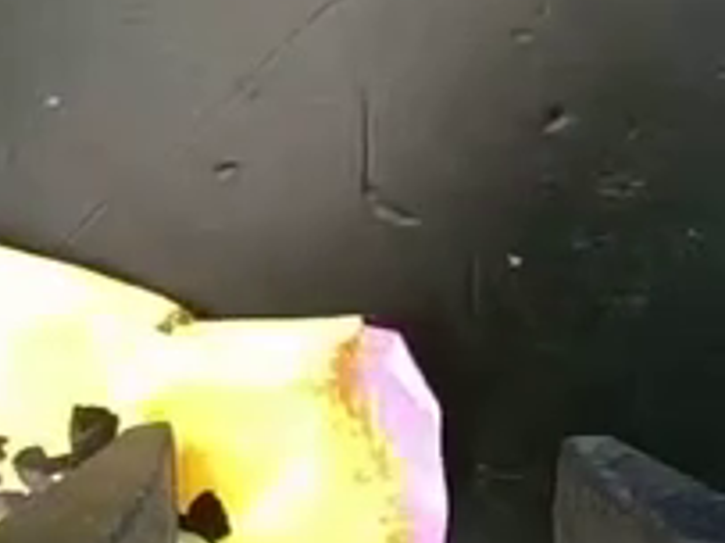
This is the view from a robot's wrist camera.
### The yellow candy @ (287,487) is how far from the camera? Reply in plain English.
Around 4.1 inches.

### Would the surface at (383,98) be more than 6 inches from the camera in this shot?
No.

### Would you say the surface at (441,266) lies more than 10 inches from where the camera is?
No.

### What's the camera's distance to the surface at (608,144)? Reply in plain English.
The camera is 4.0 inches from the surface at (608,144).

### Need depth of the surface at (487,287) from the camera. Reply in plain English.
It's roughly 4.1 inches from the lens.

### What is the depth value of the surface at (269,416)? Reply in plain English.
Roughly 4.1 inches.

